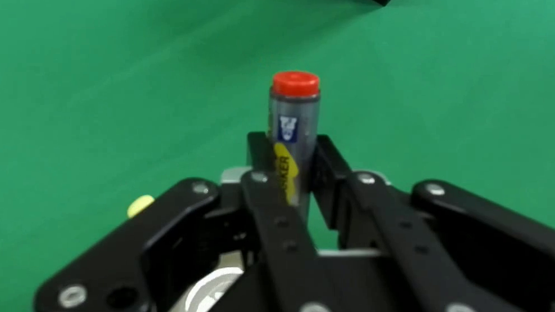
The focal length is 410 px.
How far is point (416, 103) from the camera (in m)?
0.305
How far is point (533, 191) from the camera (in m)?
0.266
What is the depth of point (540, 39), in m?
0.324
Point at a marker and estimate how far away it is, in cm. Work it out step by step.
Pixel: (296, 85)
Endpoints: (273, 145), (314, 147)
Apparent size = sqrt((314 - 273)**2 + (147 - 145)**2) = 41 px
Real size ~ 1.6 cm
Depth = focal length * real size / apparent size = 410 * 1.6 / 41 = 16.0 cm
